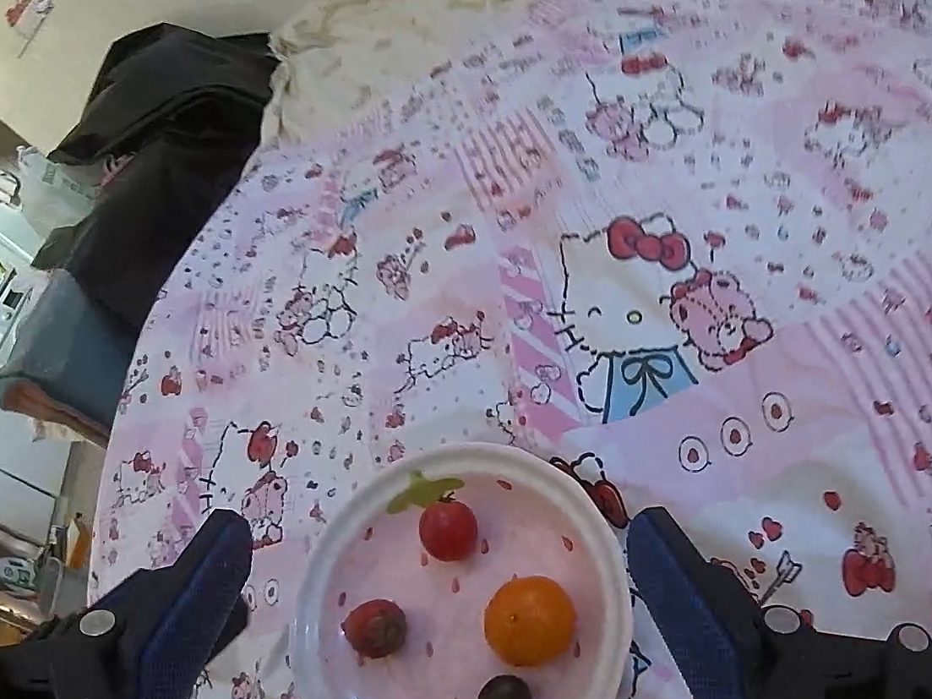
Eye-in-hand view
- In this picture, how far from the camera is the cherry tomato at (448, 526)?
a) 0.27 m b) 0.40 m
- a
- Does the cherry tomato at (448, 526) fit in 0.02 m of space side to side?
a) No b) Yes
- a
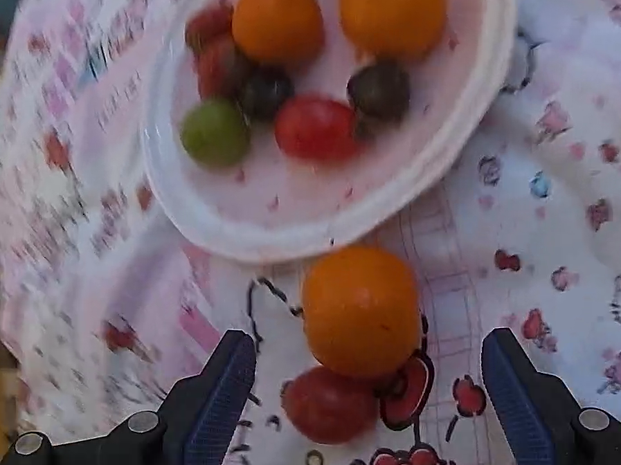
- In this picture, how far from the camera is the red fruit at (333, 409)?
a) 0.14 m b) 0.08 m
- a
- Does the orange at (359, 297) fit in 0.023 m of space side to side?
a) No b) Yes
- a
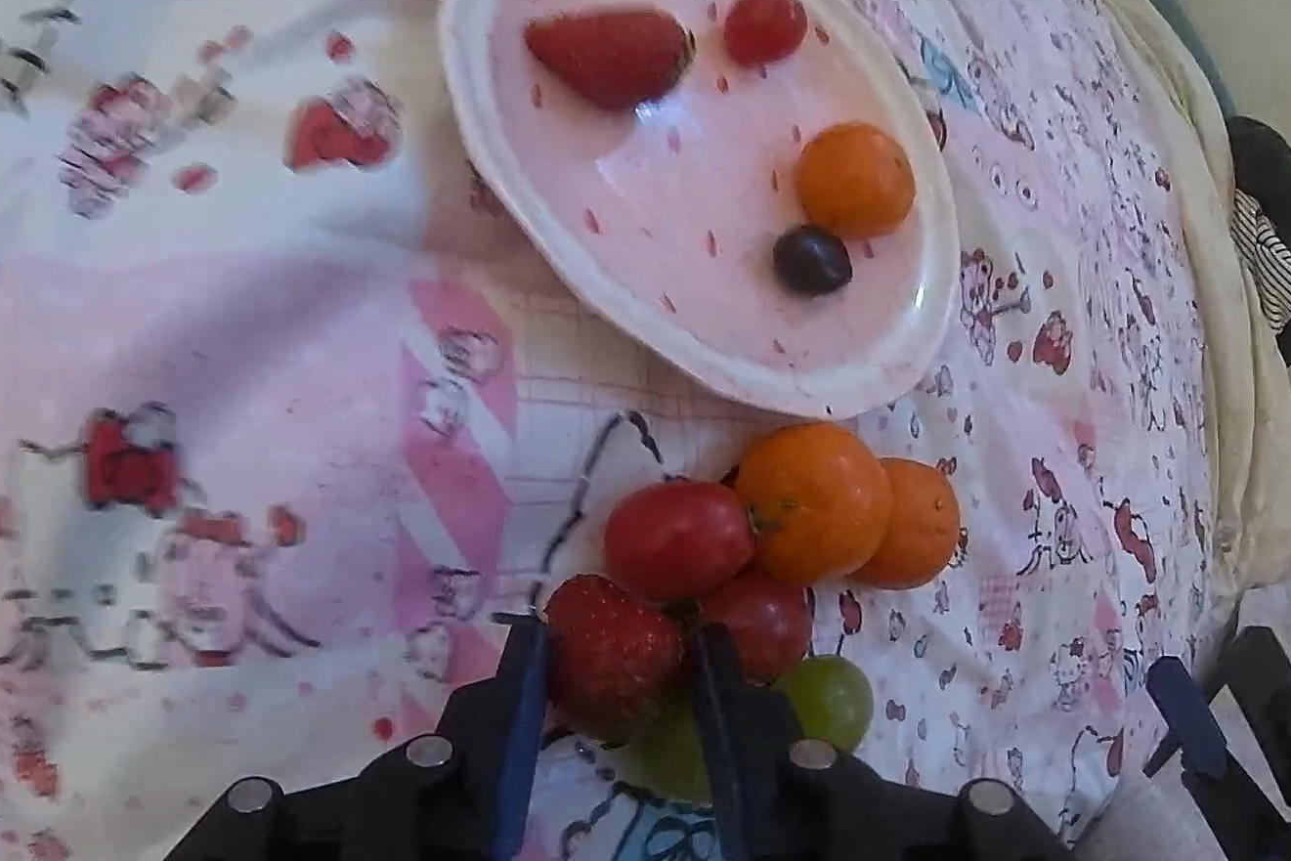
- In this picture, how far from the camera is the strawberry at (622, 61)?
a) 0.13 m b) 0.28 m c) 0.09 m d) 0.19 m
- a
